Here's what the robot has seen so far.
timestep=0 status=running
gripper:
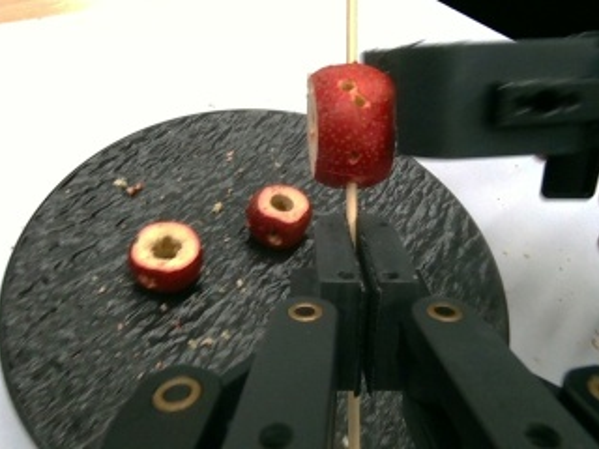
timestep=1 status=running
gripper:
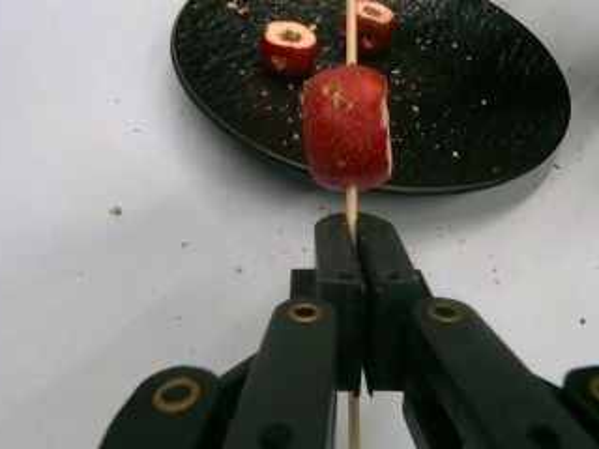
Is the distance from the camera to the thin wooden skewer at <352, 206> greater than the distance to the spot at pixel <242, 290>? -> No.
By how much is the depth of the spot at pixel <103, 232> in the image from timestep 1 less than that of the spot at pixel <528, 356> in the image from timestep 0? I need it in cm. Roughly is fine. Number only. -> 3
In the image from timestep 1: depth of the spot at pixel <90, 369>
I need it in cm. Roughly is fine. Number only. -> 13
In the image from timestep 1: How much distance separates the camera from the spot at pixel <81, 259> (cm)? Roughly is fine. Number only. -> 15
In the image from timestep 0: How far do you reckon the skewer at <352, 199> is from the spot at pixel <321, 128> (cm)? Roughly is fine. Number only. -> 2
